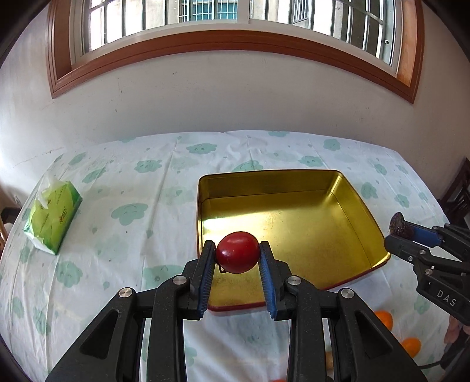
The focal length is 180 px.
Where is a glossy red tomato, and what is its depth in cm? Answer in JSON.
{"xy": [237, 252], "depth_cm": 10.7}
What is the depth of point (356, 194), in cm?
23.7
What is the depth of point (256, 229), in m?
0.25
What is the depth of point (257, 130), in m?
0.45
